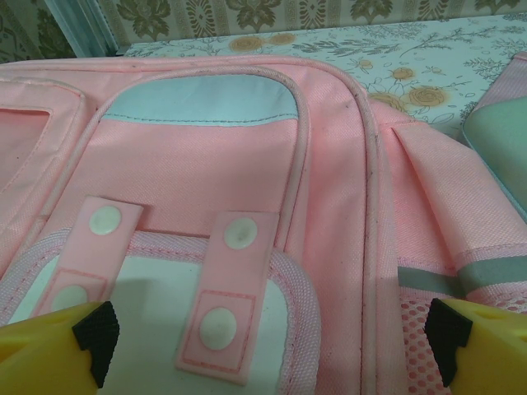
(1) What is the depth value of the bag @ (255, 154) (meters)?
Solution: 0.143 meters
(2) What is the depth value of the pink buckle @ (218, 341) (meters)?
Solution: 0.101 meters
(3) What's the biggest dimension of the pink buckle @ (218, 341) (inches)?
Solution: 2.2 inches
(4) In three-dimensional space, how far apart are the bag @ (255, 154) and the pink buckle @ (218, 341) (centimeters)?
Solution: 7.8 centimeters
